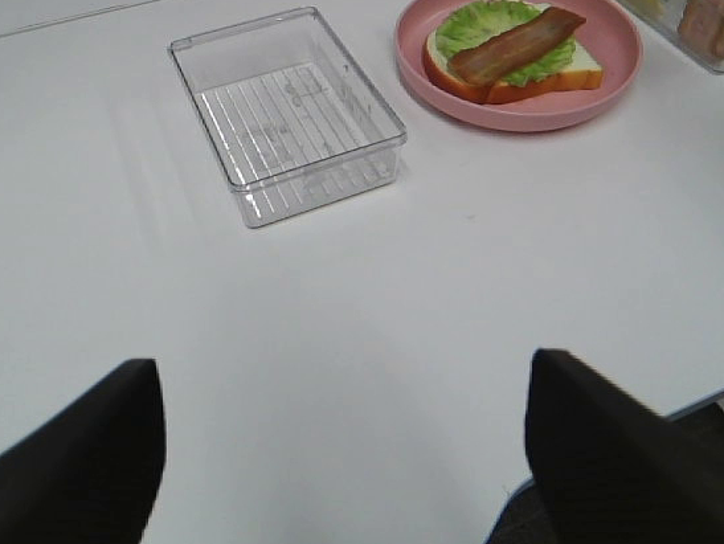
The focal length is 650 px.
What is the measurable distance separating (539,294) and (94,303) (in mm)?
294

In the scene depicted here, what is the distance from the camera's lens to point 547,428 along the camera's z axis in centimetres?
11.4

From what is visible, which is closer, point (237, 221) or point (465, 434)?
point (465, 434)

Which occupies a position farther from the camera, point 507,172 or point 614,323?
point 507,172

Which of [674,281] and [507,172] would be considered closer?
[674,281]

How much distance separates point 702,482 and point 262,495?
31.0cm

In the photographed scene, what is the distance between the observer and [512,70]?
1.750ft

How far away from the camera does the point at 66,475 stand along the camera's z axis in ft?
0.271

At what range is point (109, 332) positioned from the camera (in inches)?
16.51

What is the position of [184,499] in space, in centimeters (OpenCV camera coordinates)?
(-9.5, 12.1, 35.7)

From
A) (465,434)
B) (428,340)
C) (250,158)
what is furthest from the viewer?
(250,158)

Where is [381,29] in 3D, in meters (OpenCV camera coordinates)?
(0.019, -0.235, 0.622)

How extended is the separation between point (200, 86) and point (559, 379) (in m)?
0.521

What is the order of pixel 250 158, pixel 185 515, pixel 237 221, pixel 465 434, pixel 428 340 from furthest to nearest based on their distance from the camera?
pixel 250 158 > pixel 237 221 > pixel 428 340 > pixel 465 434 > pixel 185 515

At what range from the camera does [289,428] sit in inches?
15.01

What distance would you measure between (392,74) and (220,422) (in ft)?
1.137

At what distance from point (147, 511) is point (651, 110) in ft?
1.781

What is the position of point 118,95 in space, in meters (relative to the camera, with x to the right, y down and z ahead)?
(-0.215, -0.155, 0.564)

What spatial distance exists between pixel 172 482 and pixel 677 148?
1.434 feet

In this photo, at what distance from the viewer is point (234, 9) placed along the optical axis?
25.41 inches

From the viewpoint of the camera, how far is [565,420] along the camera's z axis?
106 mm

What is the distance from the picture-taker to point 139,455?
0.108 m

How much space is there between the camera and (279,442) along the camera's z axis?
37.6cm
